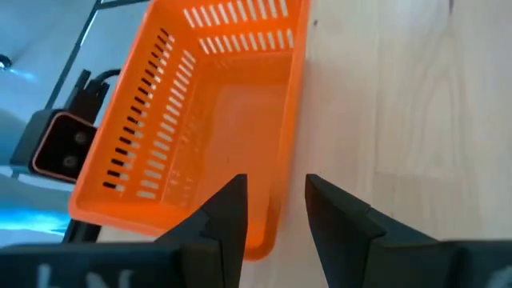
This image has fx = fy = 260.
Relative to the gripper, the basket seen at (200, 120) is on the left.
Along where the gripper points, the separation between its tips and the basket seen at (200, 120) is 0.098 metres.
